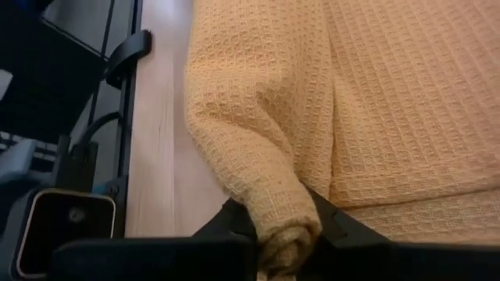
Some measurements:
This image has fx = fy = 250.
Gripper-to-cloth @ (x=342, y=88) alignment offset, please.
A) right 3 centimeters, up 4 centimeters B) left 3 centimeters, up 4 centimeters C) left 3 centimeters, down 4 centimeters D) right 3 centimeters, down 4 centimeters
A) right 3 centimeters, up 4 centimeters
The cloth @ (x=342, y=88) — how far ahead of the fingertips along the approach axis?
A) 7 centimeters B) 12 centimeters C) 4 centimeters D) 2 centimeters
D) 2 centimeters
